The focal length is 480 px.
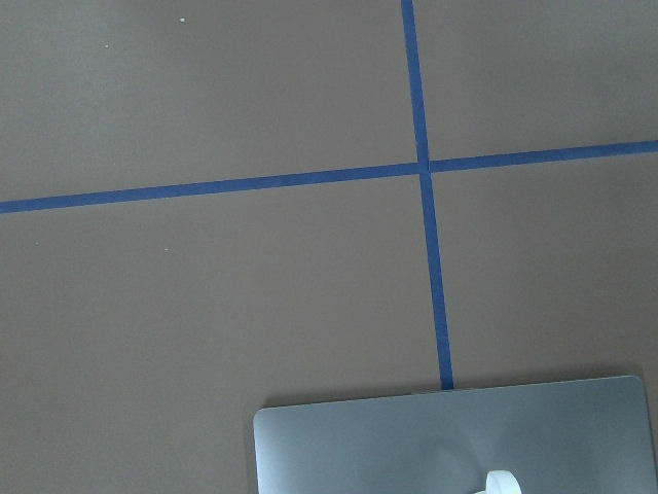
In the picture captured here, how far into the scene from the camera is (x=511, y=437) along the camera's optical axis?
0.376 metres

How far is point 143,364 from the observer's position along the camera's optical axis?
1.308 feet

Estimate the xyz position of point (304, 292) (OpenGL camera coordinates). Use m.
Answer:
(-0.021, -0.036, -0.398)

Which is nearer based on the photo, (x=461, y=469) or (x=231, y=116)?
(x=461, y=469)

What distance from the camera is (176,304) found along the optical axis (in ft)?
1.318

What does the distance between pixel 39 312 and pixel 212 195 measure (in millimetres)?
178

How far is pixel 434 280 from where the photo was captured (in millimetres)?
395

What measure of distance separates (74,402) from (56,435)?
31 mm

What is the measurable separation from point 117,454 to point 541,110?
45.4 centimetres

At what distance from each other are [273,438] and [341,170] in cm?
22.7

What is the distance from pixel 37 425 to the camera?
1.307ft

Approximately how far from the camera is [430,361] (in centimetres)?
39.0

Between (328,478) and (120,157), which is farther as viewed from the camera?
(120,157)

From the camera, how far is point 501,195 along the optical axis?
39.8 centimetres

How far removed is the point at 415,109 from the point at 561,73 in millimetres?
127

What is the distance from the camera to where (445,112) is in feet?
1.333

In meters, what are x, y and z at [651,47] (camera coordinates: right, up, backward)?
(0.274, 0.172, -0.404)

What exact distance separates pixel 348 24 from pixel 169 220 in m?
0.230

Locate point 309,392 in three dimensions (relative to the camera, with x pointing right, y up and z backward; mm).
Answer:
(-16, -117, -391)

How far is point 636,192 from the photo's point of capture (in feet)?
1.291

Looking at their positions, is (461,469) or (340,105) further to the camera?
(340,105)
